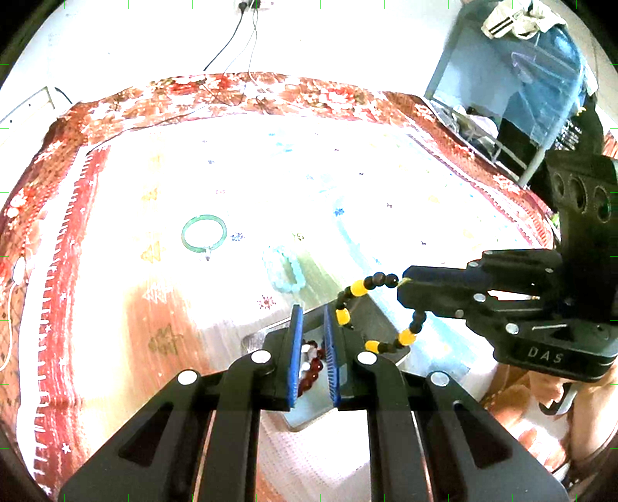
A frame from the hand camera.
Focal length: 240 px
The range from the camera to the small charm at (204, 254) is 30.9 cm.
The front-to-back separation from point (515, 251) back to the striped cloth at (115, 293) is 10.0 cm.
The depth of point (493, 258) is 13.5 cm.
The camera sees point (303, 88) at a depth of 84.5 cm.
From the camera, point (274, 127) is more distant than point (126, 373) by 45.6 cm.
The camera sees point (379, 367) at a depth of 7.1 cm.
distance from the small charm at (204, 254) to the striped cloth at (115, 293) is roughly 14.3 cm
